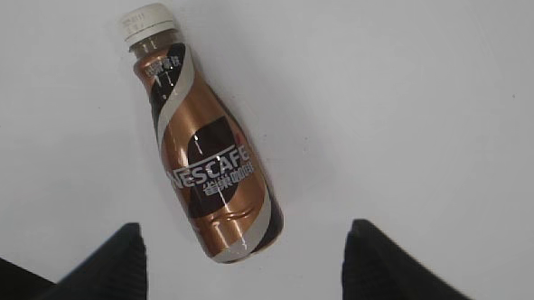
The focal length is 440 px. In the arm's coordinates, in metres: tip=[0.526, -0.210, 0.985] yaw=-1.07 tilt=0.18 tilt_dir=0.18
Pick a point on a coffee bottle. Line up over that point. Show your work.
Coffee bottle: at (213, 169)
Where the gripper would land: (223, 120)
Offset right in the image ≈ -0.006 m
Offset up in the image ≈ -0.026 m
Image right, in the arm's axes = (cos(yaw), sin(yaw)) = (cos(-1.07), sin(-1.07)) = (0.480, -0.877)
Image up, in the arm's axes = (-sin(yaw), cos(yaw)) = (0.877, 0.480)
Move = offset right · image right + offset up · image up = -0.006 · (0.480, -0.877) + (-0.026) · (0.877, 0.480) = (-0.026, -0.007) m
Target = tip + move = (0.526, -0.210) + (-0.026, -0.007) = (0.500, -0.217) m
Distance to move = √((-0.026)² + (-0.007)²) = 0.027 m
Lined up before moving (within 0.02 m)? 0.027 ≥ 0.02, so no
